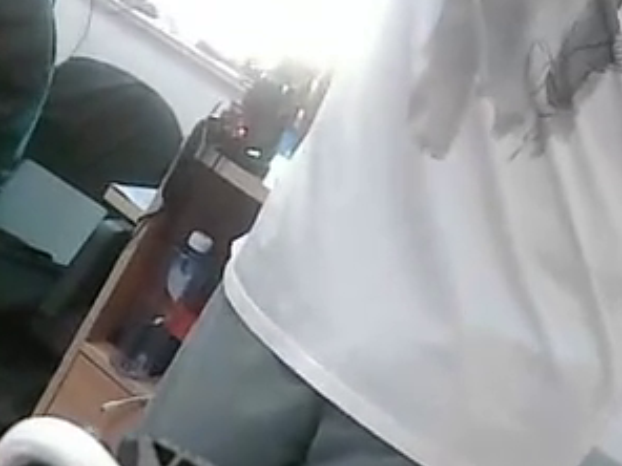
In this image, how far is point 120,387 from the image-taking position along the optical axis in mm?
1275

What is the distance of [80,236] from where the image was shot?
68.52 inches

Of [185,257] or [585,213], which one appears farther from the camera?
[185,257]

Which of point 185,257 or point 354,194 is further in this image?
point 185,257

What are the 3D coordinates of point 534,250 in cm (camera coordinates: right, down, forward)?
(16.6, 1.4, 74.5)

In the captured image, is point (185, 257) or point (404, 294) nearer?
point (404, 294)

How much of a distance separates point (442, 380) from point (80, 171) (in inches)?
46.48

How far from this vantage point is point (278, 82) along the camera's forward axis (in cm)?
122.3

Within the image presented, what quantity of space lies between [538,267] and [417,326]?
10.2 centimetres

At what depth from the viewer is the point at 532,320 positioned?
2.477ft

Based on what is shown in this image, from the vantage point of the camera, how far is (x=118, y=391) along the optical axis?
127.9 cm

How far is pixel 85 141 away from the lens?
1792mm

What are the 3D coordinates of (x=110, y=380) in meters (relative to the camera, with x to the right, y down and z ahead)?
(-0.274, 0.203, 1.280)

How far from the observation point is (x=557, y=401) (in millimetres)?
777

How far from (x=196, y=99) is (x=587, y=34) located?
141.0 centimetres

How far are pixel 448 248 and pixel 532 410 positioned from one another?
0.476 ft

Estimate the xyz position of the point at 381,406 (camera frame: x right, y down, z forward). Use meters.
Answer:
(0.057, 0.142, 0.789)

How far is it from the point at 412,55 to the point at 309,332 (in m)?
0.242

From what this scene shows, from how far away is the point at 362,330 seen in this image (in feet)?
2.615

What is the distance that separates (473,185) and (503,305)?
0.095 metres

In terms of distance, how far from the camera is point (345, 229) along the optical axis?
0.807 m
